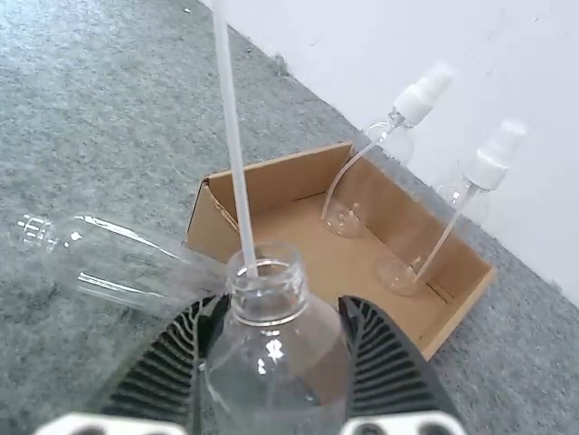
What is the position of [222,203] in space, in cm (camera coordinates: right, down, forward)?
(-5.1, -1.0, 27.3)

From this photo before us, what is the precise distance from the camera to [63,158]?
280mm

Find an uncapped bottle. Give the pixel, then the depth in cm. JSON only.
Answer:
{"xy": [100, 258], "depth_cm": 23.8}

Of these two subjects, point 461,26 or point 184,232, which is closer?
point 184,232

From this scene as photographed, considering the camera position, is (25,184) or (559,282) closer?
(25,184)

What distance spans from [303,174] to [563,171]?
0.242 meters

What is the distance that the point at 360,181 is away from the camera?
33.9cm

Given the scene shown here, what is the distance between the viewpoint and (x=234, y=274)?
113mm

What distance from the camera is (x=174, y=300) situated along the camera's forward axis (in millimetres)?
239

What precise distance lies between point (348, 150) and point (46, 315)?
0.243m

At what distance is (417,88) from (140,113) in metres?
0.227

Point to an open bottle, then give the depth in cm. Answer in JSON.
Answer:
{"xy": [276, 363], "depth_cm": 11.1}

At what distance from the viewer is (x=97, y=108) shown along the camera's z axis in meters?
0.331

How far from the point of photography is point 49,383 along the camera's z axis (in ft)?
0.606

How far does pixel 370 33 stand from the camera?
1.469ft

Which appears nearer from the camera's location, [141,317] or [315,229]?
[141,317]

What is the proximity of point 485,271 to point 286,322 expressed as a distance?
0.228m

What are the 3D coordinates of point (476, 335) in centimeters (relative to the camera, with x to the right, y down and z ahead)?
(13.6, 9.0, 31.3)

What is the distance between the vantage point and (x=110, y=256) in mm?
242
